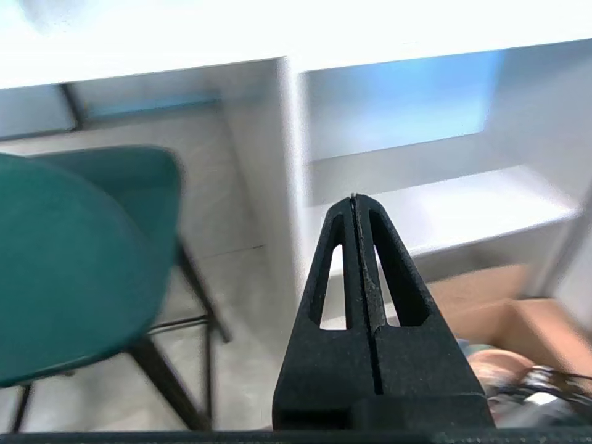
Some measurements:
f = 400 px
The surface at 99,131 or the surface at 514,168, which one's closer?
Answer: the surface at 514,168
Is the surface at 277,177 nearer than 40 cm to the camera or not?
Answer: no
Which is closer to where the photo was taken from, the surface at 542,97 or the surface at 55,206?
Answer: the surface at 55,206
